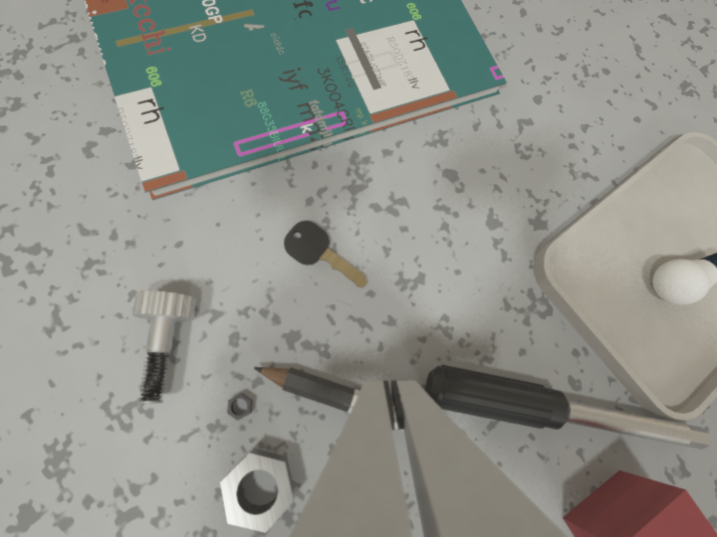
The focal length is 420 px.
Relative to the camera, the surface at (638,3) sits at a depth of 272 mm.
From where the picture was taken, the bulb located at (685,279) is about 197 mm away.
Measured from the camera, the key located at (318,250) is 203 mm away.
Looking at the bolt located at (159,334) and the tray located at (622,269), the one further back is the tray.
Along the camera's viewing axis, the nut located at (231,410) is 179 mm out.
The real-world distance between the pencil located at (313,388) and the bulb located at (685,279) is approximately 180 mm.
Judging by eye, the pencil located at (313,388) is 180 mm from the camera.
